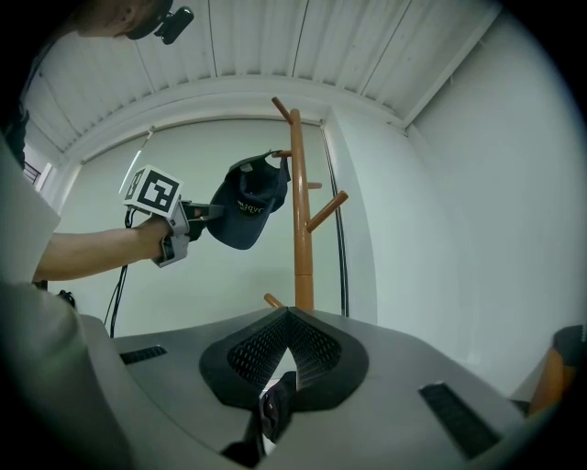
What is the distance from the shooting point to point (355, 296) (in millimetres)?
683

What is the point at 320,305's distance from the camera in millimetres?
725

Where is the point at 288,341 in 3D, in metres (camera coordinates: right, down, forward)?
(-0.005, 0.087, 0.097)

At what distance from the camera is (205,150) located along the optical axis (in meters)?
0.80

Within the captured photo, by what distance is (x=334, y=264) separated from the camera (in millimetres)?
784

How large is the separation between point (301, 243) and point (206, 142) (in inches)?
43.82

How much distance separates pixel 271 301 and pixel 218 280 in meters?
0.55

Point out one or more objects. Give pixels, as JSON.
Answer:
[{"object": "pole", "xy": [296, 240]}, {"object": "cap", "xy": [245, 212]}]

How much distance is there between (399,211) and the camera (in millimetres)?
667

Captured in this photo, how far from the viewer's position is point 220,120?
0.87 meters

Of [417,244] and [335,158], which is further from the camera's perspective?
[335,158]

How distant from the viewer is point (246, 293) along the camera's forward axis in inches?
26.44

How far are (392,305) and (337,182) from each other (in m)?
0.78

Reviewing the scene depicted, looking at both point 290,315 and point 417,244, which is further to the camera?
point 417,244

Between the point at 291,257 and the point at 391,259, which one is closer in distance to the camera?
the point at 391,259

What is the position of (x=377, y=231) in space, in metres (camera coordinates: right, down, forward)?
(0.396, -0.013, 0.604)

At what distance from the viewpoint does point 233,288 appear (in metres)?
0.66

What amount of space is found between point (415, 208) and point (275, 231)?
2.883 feet
